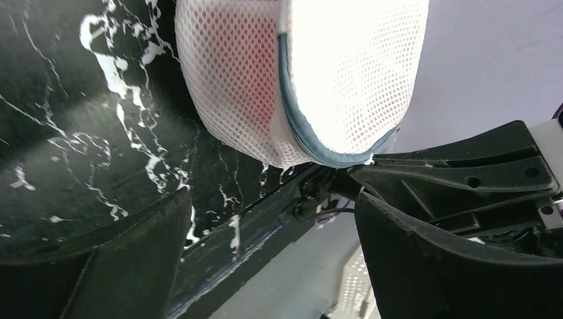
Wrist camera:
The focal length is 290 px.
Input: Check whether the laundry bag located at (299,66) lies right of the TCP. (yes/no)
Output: yes
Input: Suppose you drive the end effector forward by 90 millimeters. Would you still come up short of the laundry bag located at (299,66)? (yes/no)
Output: no
